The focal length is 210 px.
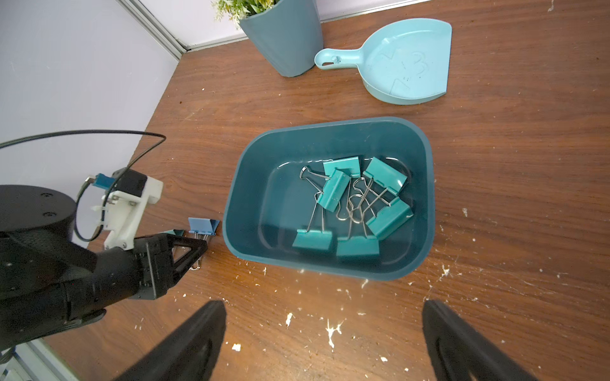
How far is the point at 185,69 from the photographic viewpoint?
2.090ft

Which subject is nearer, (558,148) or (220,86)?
(558,148)

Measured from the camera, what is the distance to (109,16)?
1.733 feet

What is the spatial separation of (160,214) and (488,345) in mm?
526

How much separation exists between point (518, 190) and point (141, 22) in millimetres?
874

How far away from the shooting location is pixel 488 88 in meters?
0.287

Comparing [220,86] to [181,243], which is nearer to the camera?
[181,243]

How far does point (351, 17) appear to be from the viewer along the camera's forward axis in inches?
17.12

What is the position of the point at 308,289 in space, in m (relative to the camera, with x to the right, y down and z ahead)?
(-0.004, 0.121, 0.281)

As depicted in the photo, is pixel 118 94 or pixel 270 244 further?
pixel 118 94

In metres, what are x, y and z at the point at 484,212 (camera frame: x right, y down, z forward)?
(0.195, 0.022, 0.241)

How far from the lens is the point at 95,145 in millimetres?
521

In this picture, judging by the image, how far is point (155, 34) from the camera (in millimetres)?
598

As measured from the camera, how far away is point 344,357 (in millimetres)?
241

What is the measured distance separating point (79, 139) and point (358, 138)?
2.117ft

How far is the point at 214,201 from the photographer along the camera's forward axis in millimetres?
397

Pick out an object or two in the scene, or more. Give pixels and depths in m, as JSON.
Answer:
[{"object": "box", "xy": [426, 184], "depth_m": 0.214}]

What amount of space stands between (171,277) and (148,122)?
52.7 centimetres
